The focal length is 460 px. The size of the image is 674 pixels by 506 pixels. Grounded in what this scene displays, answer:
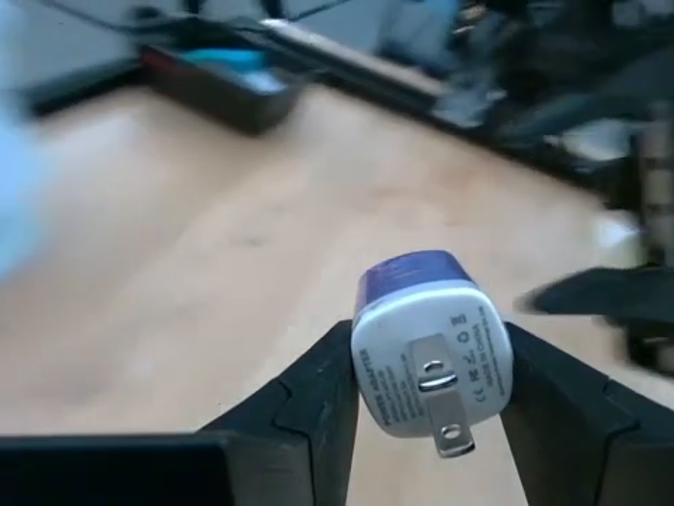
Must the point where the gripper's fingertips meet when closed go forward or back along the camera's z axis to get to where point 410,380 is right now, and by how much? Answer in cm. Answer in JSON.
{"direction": "back", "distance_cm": 3.2}

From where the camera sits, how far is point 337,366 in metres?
0.08

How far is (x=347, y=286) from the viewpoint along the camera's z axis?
0.31 meters

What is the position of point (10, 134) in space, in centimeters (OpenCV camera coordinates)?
(-15.4, -5.6, 23.0)

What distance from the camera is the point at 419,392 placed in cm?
7.6

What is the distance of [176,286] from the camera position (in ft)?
0.91

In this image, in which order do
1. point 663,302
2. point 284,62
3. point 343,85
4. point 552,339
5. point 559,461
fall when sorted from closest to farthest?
point 559,461
point 663,302
point 552,339
point 284,62
point 343,85

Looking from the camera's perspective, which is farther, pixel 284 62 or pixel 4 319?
pixel 284 62

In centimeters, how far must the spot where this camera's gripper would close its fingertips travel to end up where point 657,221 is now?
14.1

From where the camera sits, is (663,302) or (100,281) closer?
(663,302)

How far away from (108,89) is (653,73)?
16.94 inches

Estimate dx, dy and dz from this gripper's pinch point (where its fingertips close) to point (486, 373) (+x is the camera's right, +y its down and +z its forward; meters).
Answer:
(0.004, -0.001, -0.035)

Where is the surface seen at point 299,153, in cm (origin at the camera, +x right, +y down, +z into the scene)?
(-3.3, -9.2, 42.9)

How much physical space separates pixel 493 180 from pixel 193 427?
0.39 meters

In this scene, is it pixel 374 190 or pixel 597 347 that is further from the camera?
pixel 374 190

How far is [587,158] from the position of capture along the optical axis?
542 millimetres

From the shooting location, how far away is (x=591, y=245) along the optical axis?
0.43m

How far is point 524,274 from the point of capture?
1.208ft

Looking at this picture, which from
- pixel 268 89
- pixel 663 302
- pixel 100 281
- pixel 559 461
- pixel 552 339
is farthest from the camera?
pixel 268 89

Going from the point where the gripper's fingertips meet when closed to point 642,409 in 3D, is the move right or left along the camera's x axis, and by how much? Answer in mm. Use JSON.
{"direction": "right", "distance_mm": 22}

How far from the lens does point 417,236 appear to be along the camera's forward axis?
0.38 meters

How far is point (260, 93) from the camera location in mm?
399

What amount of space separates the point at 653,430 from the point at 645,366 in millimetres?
183

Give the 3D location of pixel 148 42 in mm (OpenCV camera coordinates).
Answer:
(-165, -185, 419)

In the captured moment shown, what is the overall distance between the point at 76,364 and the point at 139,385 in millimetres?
32

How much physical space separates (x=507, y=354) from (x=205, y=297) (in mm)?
222

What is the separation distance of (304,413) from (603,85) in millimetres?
146
